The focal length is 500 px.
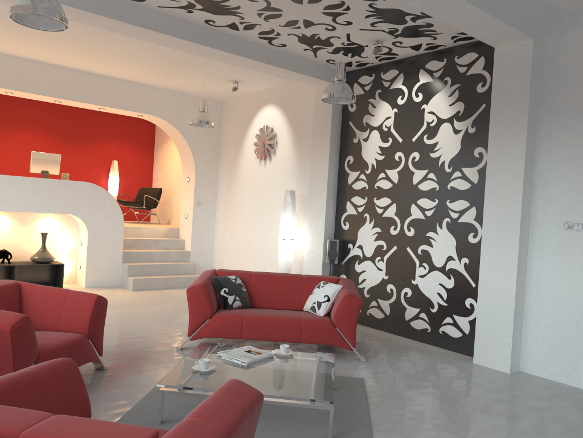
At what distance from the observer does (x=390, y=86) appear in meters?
6.58

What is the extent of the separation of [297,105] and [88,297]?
16.1ft

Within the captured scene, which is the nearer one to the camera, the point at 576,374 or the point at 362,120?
the point at 576,374

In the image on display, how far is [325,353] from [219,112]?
21.5 feet

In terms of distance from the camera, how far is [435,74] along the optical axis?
6.05 meters

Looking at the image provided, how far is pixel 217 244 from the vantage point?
9735mm

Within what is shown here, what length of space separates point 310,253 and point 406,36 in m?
3.23

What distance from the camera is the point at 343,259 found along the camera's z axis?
23.4 feet

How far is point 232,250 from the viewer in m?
9.32

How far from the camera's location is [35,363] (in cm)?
346

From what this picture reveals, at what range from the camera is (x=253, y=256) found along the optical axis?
28.8 feet

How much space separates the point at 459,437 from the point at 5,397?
111 inches

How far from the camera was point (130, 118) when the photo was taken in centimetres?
1169

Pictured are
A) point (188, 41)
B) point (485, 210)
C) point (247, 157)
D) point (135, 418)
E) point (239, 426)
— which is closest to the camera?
point (239, 426)

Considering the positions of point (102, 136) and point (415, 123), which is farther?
point (102, 136)

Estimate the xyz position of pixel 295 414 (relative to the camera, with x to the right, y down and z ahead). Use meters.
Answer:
(0.03, 1.41, 3.65)

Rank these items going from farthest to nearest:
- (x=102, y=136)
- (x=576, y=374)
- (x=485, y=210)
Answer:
(x=102, y=136)
(x=485, y=210)
(x=576, y=374)

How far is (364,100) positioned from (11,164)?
24.4 ft

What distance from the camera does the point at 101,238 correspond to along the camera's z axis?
844 centimetres

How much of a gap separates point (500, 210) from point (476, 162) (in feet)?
2.29

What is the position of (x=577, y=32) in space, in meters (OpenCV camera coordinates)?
(2.74, -1.78, 4.83)

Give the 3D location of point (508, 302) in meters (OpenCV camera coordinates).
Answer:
(2.17, 0.83, 5.05)

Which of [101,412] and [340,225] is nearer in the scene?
[101,412]
